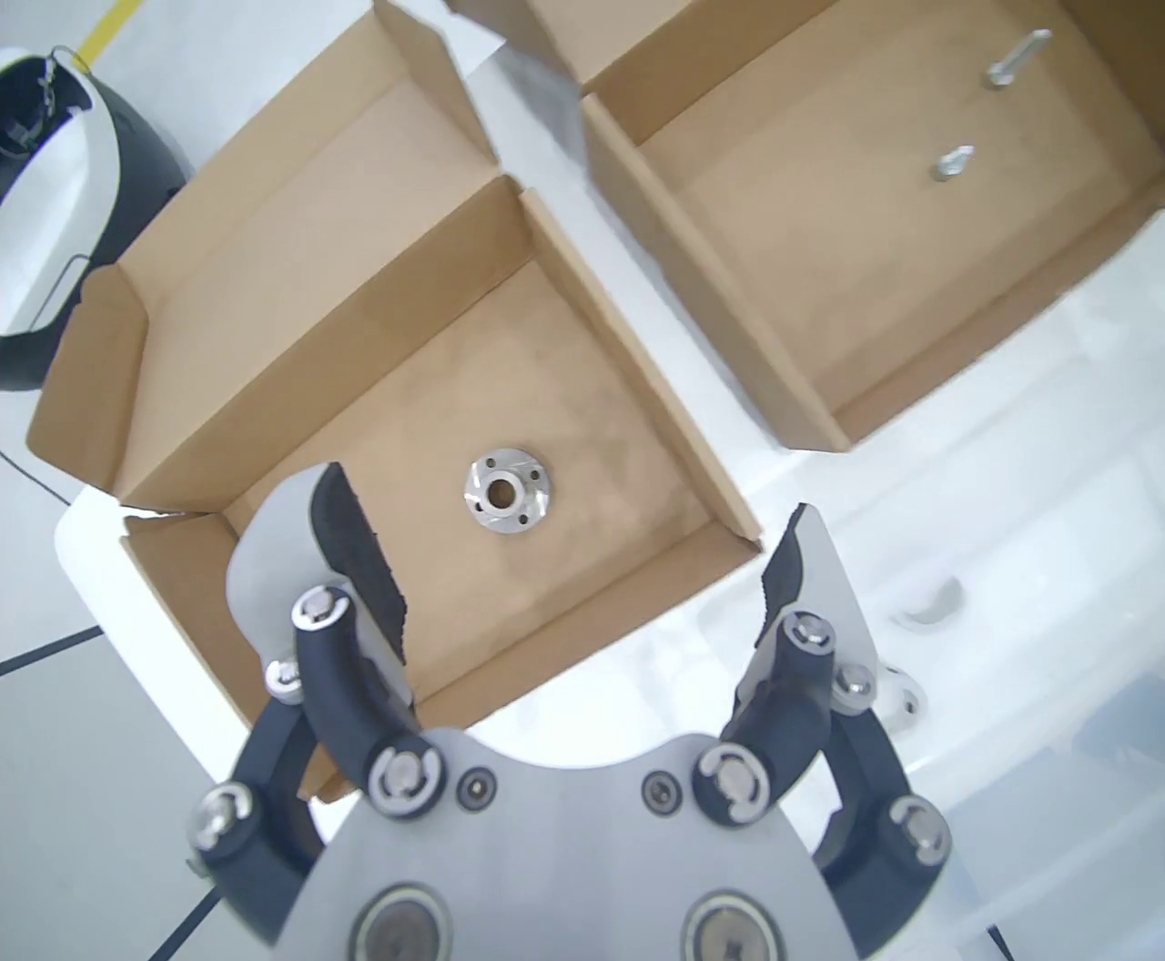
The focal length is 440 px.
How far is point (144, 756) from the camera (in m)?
0.498
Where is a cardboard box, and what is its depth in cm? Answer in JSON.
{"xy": [349, 291], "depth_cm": 22.4}
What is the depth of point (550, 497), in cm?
28.5
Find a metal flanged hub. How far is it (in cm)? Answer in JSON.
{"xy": [507, 485], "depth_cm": 27.7}
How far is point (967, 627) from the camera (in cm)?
26.6
